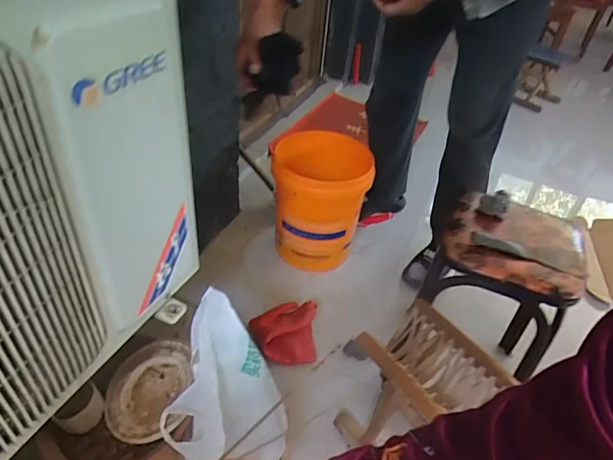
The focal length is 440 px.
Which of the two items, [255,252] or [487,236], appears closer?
[487,236]

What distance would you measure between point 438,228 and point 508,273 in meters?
0.69

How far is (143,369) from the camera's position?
912 mm

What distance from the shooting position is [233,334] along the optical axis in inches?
32.23

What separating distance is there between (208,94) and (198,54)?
131mm

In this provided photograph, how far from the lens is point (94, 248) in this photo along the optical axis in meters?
0.56

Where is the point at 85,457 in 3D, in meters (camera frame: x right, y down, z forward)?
(-0.401, 0.413, 0.801)

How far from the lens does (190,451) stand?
2.516 ft

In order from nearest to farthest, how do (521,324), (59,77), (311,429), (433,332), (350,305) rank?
(59,77), (433,332), (311,429), (521,324), (350,305)

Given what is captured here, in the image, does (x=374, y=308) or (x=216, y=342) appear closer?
(x=216, y=342)

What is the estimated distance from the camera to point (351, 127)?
100.81 inches

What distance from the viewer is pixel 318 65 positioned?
2.75 meters

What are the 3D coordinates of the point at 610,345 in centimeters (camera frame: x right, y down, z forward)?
(14.4, 5.4, 20.8)

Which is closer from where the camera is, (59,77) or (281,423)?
(59,77)

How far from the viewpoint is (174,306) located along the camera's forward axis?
778 mm

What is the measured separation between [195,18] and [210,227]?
68.6cm

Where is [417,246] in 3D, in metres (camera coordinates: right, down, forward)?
(0.396, 0.060, 1.567)

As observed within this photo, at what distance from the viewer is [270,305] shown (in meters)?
1.35

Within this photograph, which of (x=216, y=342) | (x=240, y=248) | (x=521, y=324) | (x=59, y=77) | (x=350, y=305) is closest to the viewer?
(x=59, y=77)

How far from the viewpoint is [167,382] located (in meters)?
0.87

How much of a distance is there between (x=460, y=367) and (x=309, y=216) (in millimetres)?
634

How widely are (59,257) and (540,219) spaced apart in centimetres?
95.7

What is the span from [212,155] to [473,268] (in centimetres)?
93.0
